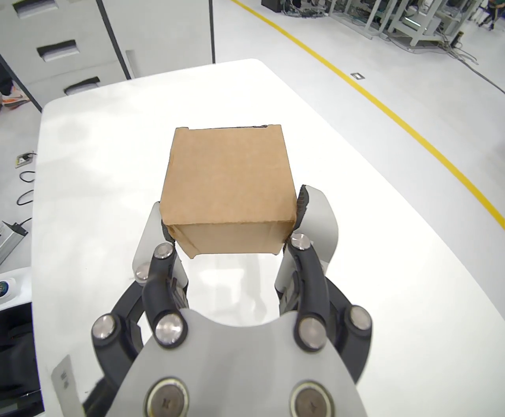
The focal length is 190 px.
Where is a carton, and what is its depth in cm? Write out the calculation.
Location: (229, 185)
Edge pixels: (161, 193), (295, 189)
Apparent size = √((295 − 161)² + (193 − 189)²) = 134 px
Physical size ≈ 7.3 cm
Depth = focal length × physical size / apparent size = 190 × 7.3 / 134 = 10.4 cm
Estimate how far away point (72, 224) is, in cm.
28.6
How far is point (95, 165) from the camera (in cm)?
34.5
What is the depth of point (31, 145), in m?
1.284
